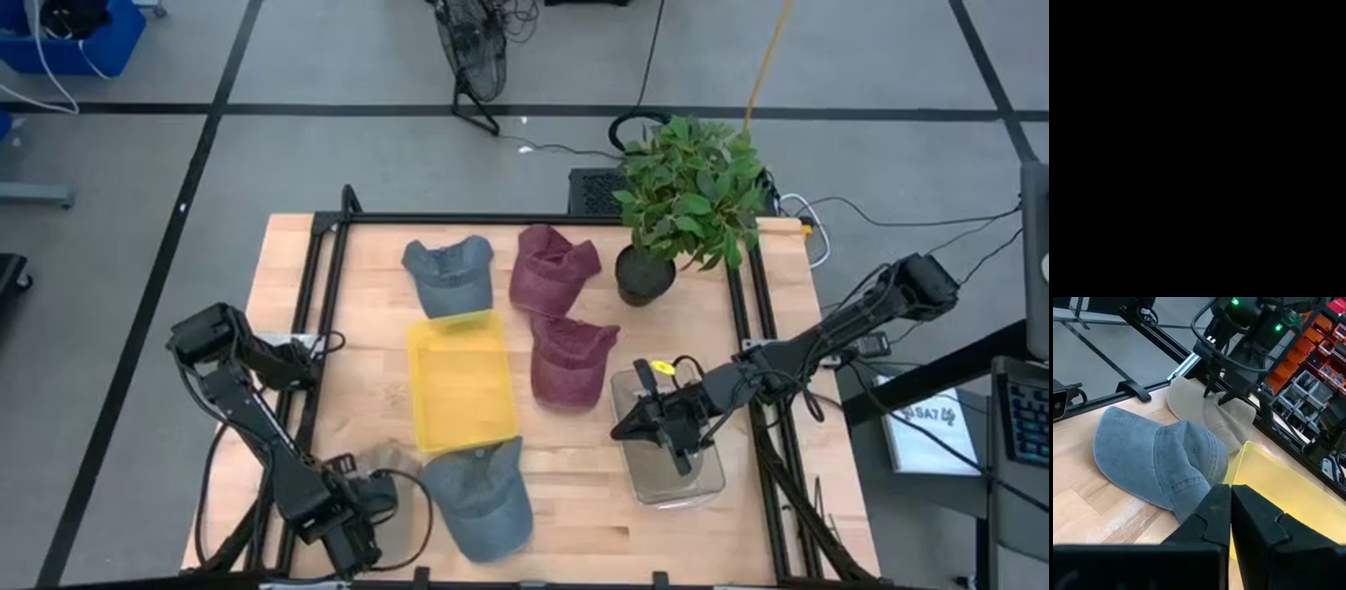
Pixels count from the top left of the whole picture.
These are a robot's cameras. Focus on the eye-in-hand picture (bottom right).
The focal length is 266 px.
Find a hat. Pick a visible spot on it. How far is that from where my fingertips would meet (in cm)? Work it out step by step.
Where the fingertips would meet: pixel (1230, 489), depth ≈ 10.9 cm
Hat: pixel (1187, 401), depth ≈ 51.0 cm
Forward = object depth - fingertip depth = 51.0 - 10.9 = 40.1 cm
Right of the fingertips ≈ -4.2 cm
Down from the fingertips ≈ -10.1 cm
Total distance = √(forward² + right² + down²) = √(40.1² + (-4.2)² + (-10.1)²) = 41.6 cm
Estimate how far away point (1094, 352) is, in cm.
190.2
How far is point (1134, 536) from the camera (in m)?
0.29
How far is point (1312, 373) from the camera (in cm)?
190.7
